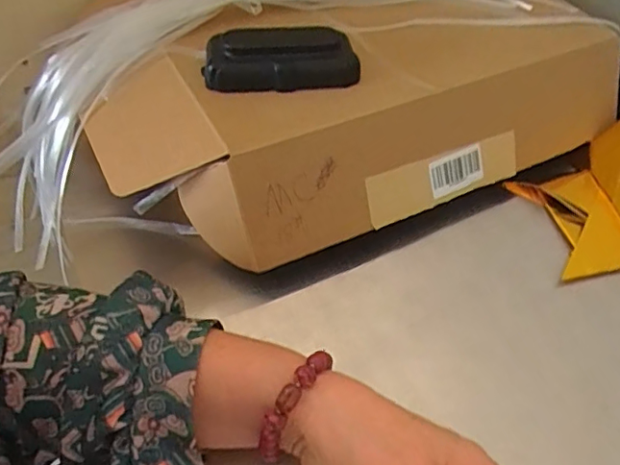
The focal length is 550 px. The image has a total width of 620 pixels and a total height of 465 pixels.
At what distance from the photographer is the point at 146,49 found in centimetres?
41.3

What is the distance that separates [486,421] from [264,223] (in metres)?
0.19

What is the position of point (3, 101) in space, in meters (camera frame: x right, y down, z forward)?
(-0.279, -0.119, 0.501)

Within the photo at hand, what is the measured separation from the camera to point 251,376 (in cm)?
27.3

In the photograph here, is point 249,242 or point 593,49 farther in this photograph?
point 593,49

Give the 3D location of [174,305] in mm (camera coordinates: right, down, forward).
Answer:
(-77, 42, 313)

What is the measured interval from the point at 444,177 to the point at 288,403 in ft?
0.76

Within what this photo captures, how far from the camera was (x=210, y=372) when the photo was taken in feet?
0.91

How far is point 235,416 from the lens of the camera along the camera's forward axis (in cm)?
27.9

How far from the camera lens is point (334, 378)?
0.28 meters

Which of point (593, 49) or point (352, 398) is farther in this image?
point (593, 49)

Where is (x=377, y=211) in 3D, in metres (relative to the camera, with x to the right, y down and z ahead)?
(0.049, -0.015, 0.401)

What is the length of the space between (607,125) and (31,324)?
46.4cm

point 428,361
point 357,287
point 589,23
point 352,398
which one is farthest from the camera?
point 589,23

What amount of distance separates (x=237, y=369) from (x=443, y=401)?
14.7cm

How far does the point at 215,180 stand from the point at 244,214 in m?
0.03

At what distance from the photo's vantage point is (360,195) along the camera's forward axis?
1.292ft

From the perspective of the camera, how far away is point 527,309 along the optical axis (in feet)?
1.29

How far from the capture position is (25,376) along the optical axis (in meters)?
0.28

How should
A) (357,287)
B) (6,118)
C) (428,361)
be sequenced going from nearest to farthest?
(428,361) < (357,287) < (6,118)

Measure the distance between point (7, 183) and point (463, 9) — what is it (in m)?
0.49

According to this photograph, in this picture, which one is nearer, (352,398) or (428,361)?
(352,398)

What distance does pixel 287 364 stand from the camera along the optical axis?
0.28 metres
